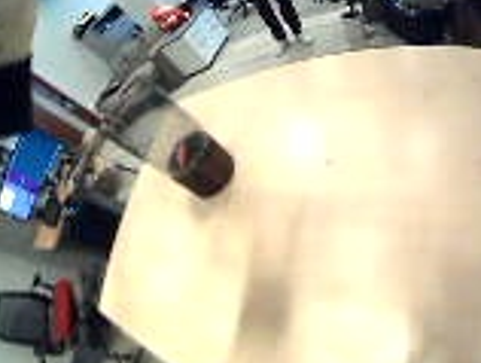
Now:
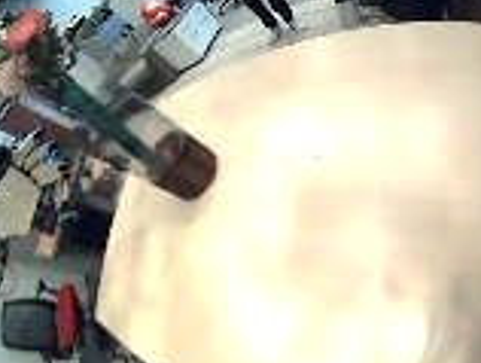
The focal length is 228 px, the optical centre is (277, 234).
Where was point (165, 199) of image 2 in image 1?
[183, 196]
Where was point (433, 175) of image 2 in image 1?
[430, 185]
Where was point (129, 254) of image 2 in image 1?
[141, 248]
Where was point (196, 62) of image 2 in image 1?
[203, 69]
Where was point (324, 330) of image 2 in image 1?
[330, 320]
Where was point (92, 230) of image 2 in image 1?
[90, 227]
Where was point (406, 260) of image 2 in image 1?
[404, 258]
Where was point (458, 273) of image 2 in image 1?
[450, 270]
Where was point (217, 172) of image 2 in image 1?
[234, 173]
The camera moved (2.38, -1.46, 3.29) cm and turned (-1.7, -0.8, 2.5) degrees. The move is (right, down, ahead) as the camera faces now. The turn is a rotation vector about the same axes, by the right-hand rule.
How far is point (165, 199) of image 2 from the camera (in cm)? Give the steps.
Match in image 1: (183, 196)
Lens distortion: too large to triangulate
Estimated depth ≈ 49.3 cm
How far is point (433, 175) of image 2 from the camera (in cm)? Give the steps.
Match in image 1: (430, 185)
Lens distortion: too large to triangulate
Estimated depth ≈ 24.8 cm
